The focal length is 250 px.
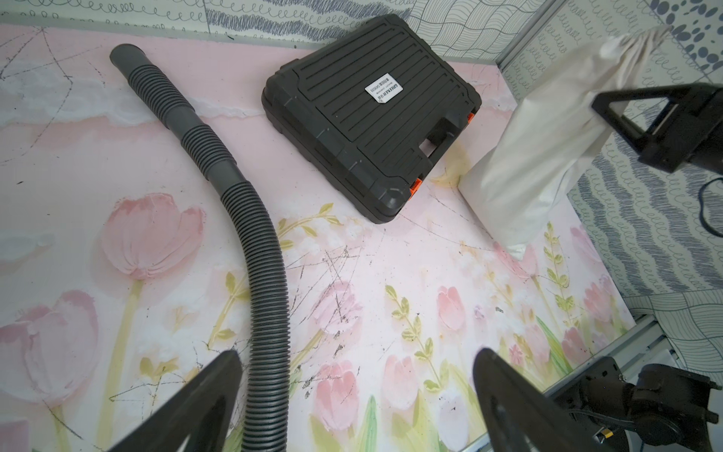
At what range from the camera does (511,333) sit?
1.473 feet

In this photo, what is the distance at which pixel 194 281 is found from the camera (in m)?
0.325

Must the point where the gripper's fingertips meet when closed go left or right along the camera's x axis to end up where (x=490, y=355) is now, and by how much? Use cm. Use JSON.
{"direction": "right", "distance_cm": 4.6}

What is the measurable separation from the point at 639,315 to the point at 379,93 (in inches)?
30.94

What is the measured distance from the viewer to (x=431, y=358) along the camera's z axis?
38.8cm

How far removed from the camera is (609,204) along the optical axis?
0.629 meters

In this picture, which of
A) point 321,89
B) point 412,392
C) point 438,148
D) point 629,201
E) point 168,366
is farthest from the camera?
point 629,201

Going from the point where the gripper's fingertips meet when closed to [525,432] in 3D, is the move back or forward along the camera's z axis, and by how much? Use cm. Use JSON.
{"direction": "back", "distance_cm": 2.6}

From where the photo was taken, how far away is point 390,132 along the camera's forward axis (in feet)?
1.360

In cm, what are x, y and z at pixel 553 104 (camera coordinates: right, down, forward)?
(26.2, -14.4, 33.7)

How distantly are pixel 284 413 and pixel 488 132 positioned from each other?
67.1 cm

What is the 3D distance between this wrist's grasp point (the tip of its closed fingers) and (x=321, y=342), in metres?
0.278

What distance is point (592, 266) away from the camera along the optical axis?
58.0 cm

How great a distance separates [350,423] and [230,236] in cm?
28.1

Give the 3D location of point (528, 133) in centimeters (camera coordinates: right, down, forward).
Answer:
(25.0, -11.9, 37.0)

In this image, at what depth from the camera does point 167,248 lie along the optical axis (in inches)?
12.94

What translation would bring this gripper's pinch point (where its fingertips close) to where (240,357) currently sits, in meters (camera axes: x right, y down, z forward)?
(-0.144, 0.108, 0.219)

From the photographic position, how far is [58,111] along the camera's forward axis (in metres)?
0.344

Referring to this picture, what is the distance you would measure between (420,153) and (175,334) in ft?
1.349

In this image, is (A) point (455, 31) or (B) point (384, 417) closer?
(B) point (384, 417)

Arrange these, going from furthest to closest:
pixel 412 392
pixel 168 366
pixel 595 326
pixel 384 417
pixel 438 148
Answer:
1. pixel 595 326
2. pixel 438 148
3. pixel 412 392
4. pixel 384 417
5. pixel 168 366

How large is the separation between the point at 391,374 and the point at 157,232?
0.365 meters

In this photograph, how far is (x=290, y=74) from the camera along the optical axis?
1.279ft

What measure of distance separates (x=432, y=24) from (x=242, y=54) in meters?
0.443

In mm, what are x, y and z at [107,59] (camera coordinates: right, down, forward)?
(-382, -231, 388)

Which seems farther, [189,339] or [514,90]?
[514,90]

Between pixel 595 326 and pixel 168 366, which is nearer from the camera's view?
pixel 168 366
